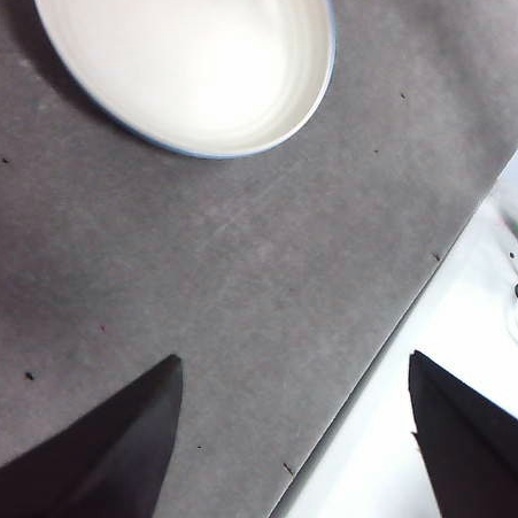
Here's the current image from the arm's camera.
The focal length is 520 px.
In the gripper's own coordinates, how far up or down is the white plate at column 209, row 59 from its approach axis? -> Jog 6.3 centimetres up.
what's the side-to-side gap from the fingers to the white plate -> That's 6.6 centimetres left.
Robot self-check: advance 15 centimetres in gripper direction; still short of the white plate? -> Yes.
